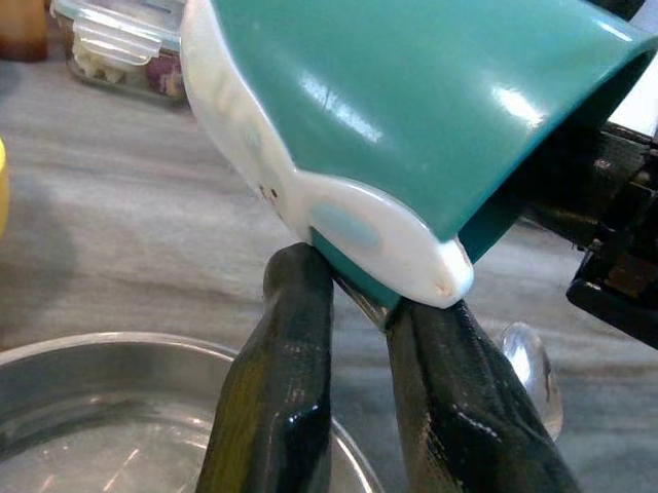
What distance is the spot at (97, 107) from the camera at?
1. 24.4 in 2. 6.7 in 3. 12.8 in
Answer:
3.
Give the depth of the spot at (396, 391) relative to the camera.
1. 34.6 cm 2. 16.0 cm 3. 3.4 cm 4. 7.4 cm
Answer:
4.
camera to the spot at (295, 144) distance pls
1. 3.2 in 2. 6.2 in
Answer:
1.
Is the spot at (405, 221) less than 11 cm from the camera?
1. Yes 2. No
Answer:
1.
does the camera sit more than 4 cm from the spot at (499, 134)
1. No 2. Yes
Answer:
2.
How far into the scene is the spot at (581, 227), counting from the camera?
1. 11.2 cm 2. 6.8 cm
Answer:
1.
